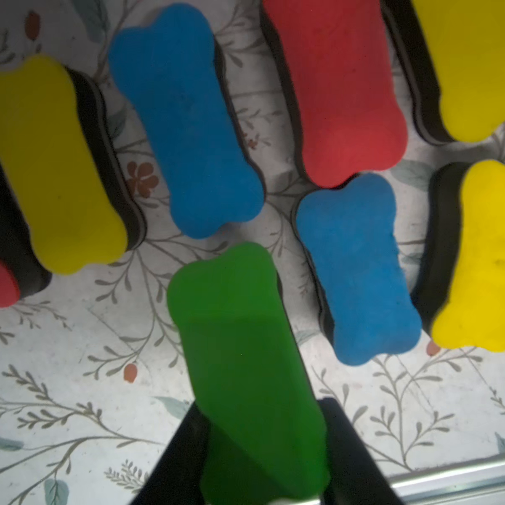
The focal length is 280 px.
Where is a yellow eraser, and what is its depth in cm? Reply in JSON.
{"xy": [24, 100], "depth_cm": 9.8}
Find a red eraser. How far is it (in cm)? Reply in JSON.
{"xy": [327, 41], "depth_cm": 8.9}
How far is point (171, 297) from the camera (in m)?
0.085
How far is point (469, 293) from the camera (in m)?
0.108
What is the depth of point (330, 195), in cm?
10.3
